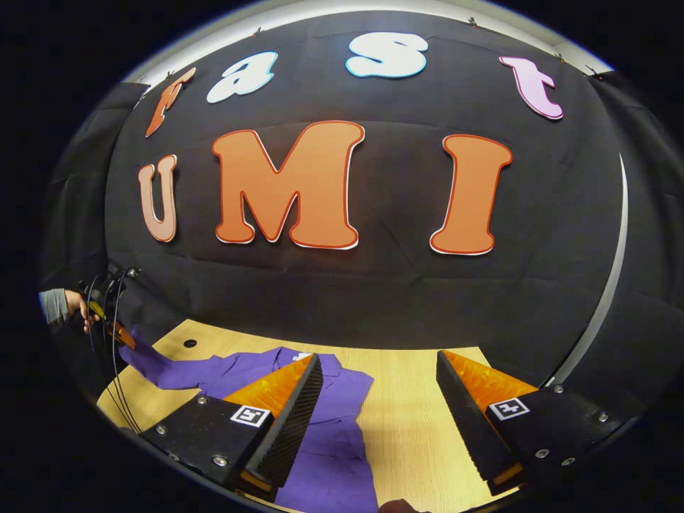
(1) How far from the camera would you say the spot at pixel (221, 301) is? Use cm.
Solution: It's roughly 63.9 centimeters from the lens.
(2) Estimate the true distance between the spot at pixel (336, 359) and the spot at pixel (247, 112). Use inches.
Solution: roughly 29.8 inches
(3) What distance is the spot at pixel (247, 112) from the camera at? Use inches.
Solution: It's roughly 15.0 inches from the lens.
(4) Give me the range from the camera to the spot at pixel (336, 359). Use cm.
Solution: Depth: 60.1 centimeters.
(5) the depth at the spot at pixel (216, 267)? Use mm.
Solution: About 573 millimeters.
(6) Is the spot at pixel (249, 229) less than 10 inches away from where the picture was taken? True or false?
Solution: False
